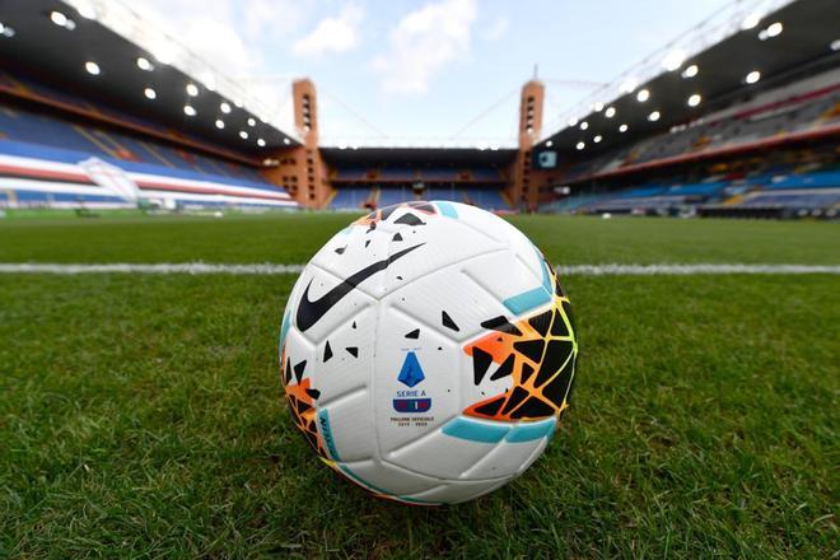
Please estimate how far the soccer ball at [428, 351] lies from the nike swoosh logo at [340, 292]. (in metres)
roughly 0.080 metres
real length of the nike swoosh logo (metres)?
roughly 0.112 metres
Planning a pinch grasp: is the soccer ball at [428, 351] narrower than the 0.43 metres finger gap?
yes
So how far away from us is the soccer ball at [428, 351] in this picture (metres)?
roughly 0.290 metres
